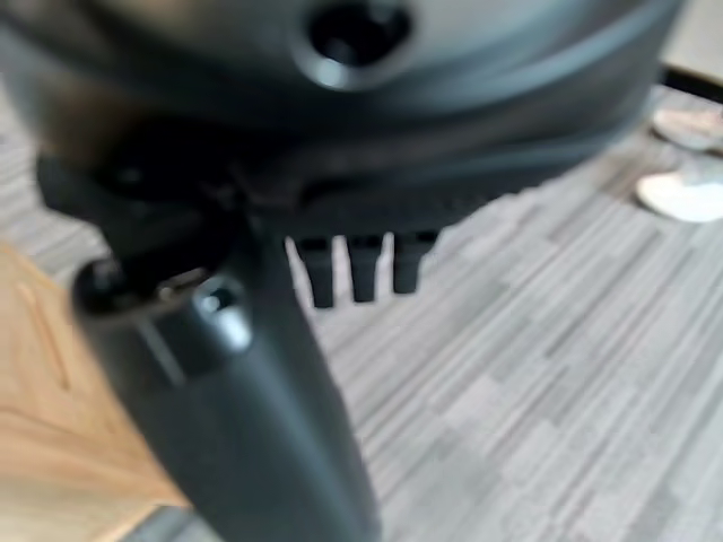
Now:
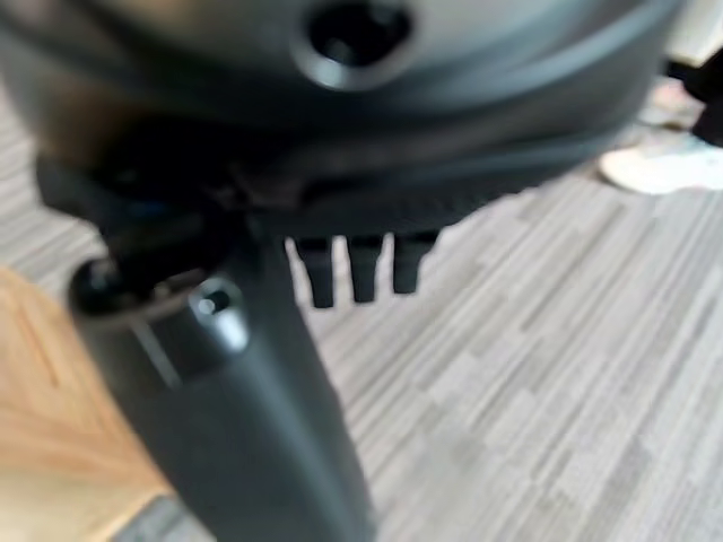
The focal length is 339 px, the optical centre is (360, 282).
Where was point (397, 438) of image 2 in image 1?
[409, 462]
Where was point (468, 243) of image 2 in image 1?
[492, 260]
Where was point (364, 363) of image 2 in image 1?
[378, 379]
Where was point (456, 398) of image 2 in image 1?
[474, 424]
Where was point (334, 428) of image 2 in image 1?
on the gripper
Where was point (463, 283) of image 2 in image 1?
[486, 303]
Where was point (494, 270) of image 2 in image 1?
[518, 290]
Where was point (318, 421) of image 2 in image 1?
on the gripper
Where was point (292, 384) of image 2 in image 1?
on the gripper
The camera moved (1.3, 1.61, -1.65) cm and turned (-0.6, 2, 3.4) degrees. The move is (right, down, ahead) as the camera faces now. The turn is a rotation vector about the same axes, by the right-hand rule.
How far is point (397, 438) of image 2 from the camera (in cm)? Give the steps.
Same point in image 1: (409, 462)
Lens distortion: small
Without the rotation = (409, 462) rotated by (0.6, -2, -3.4) degrees = (407, 454)
Shift in y = 454 - 438 = 16 px
Pixels from centre = 454 - 282 = 172 px
Depth = (focal length * move down - pixels from centre * move ahead) / shift = (339 * 1.61 - 172 * (-1.65)) / 16 = (545.79 - (-283.8)) / 16 = 829.59 / 16 = 51.8 cm
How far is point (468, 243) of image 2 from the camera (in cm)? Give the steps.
Same point in image 1: (492, 260)
Lens distortion: small
Without the rotation = (492, 260) rotated by (0.6, -2, -3.4) degrees = (477, 249)
Shift in x = 477 - 468 = 9 px, too small to triangulate
Depth ~ 69.8 cm
